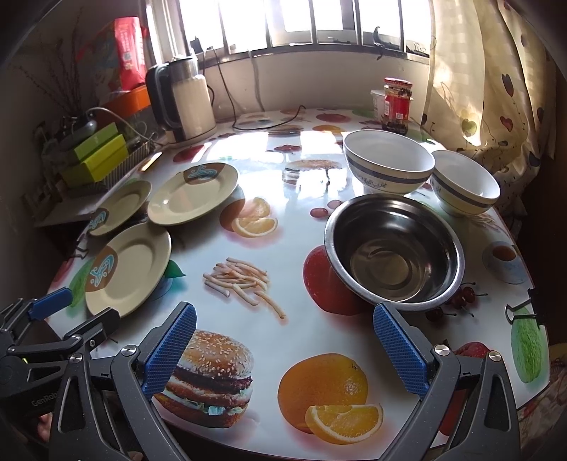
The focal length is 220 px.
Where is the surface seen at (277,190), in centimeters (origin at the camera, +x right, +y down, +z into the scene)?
(-0.8, -6.8, 29.2)

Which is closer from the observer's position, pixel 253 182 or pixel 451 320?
pixel 451 320

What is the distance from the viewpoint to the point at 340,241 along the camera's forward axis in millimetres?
187

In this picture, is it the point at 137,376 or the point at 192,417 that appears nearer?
the point at 137,376

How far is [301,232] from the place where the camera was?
0.24m

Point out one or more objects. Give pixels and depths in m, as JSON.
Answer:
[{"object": "table", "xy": [277, 304], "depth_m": 0.182}, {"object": "red-lidded jar", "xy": [396, 103], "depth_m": 0.353}, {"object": "steel bowl", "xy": [393, 250], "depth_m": 0.200}]

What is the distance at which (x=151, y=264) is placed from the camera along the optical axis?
222 millimetres

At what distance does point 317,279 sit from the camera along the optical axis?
7.65 inches

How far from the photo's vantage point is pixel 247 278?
8.00 inches

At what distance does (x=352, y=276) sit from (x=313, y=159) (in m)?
0.23

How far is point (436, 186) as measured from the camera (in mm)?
206

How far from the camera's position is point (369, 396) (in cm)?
11.9

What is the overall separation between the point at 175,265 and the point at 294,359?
16.2 centimetres

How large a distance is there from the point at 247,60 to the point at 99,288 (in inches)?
27.85

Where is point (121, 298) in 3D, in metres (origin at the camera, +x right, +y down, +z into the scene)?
(-0.185, 0.066, 0.194)

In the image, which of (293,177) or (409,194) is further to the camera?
(293,177)

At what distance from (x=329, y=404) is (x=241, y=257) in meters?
0.16

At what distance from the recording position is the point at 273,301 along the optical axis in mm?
184
